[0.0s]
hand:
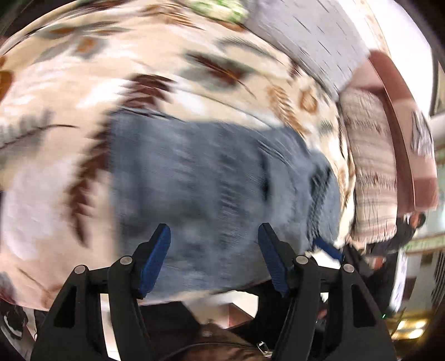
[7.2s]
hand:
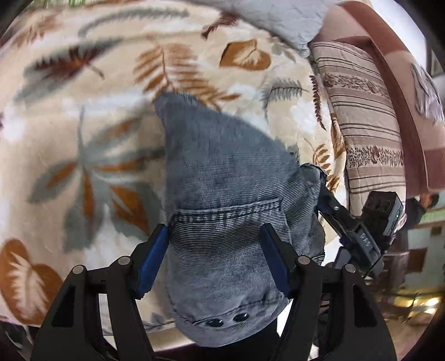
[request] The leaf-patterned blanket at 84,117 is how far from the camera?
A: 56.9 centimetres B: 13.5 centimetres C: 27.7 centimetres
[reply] B
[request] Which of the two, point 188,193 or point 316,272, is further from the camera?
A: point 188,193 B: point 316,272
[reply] A
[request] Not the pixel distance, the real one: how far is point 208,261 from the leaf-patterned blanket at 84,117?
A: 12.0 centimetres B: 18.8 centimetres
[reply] B
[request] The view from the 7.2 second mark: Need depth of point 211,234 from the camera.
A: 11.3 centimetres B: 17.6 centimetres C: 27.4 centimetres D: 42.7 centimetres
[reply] A
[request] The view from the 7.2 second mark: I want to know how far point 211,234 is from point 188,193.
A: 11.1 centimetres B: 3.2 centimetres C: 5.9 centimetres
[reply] B
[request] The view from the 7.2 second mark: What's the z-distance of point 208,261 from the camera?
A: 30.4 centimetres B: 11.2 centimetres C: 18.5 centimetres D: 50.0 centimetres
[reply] B
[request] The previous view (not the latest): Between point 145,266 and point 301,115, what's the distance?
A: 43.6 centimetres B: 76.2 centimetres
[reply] A
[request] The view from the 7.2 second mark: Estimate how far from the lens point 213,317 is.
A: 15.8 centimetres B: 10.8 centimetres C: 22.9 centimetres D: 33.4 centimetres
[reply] B
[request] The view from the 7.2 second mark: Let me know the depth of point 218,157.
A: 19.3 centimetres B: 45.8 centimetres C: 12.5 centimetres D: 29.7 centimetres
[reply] C
